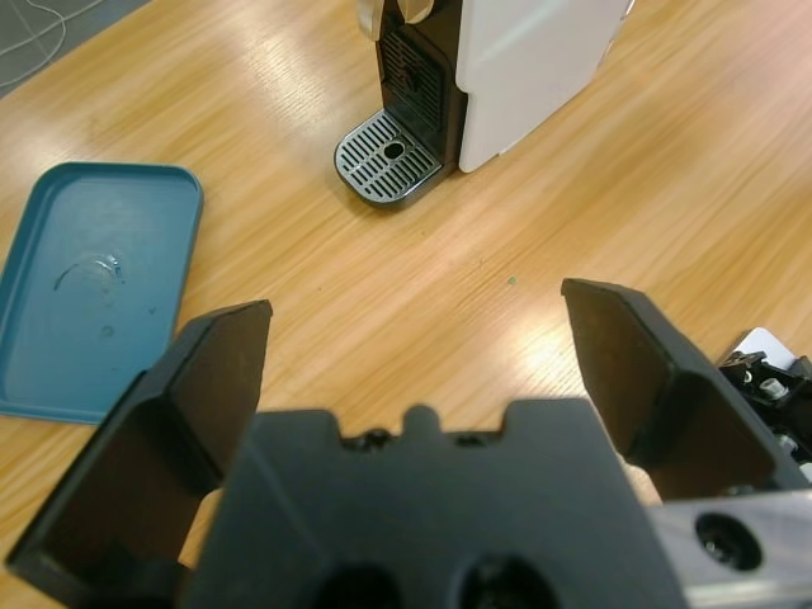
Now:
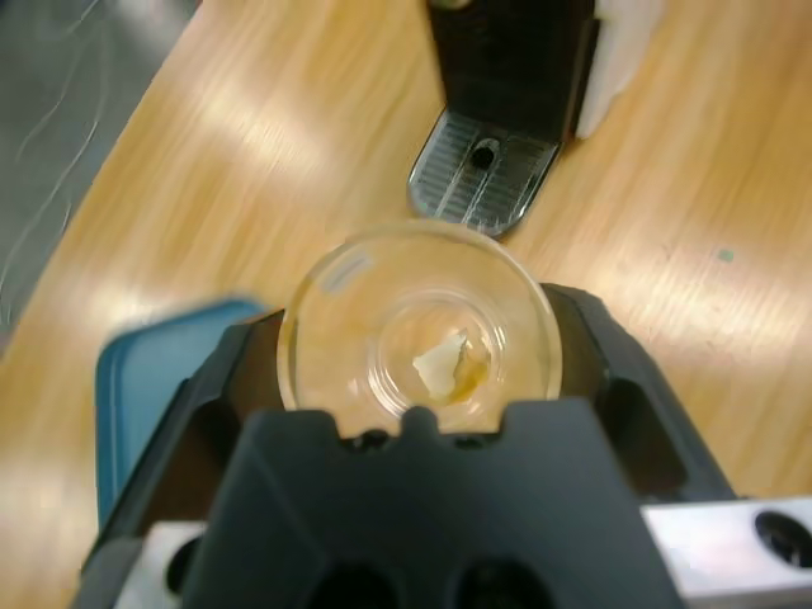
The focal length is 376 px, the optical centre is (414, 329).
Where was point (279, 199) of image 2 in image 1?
[240, 116]
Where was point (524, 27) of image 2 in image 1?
[427, 72]
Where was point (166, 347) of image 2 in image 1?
[96, 188]
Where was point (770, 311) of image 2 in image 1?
[524, 323]
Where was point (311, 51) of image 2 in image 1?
[314, 21]
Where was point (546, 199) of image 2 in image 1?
[426, 200]
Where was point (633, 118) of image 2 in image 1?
[503, 173]
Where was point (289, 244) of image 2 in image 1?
[233, 152]
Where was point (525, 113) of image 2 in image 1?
[427, 133]
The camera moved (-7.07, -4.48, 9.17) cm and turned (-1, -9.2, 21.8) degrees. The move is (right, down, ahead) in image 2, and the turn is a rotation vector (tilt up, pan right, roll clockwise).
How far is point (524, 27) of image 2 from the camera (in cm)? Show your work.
Same point in image 1: (427, 72)
Lens distortion: small
With the camera's turn undone = (427, 72) rotated by (1, 9.2, -21.8) degrees = (388, 65)
Shift in x = 388 − 524 = -136 px
Pixels from centre = 388 − 414 = -26 px
Depth = (focal length × move right − pixels from centre × move ahead) ÷ shift = (376 × (-7.07) − (-26) × 9.17) ÷ (-136) = (-2658.32 − (-238.42)) ÷ (-136) = -2419.9 ÷ (-136) = 17.8 cm
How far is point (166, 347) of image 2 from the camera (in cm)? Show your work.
Same point in image 1: (96, 188)
Lens distortion: small
With the camera's turn undone = (96, 188) rotated by (1, 9.2, -21.8) degrees = (160, 301)
Shift in y = 301 − 347 = -46 px
Pixels from centre = 301 − 329 = -28 px
Depth = (focal length × move down − pixels from centre × move ahead) ÷ shift = (376 × (-4.48) − (-28) × 9.17) ÷ (-46) = (-1684.48 − (-256.76)) ÷ (-46) = -1427.72 ÷ (-46) = 31.0 cm
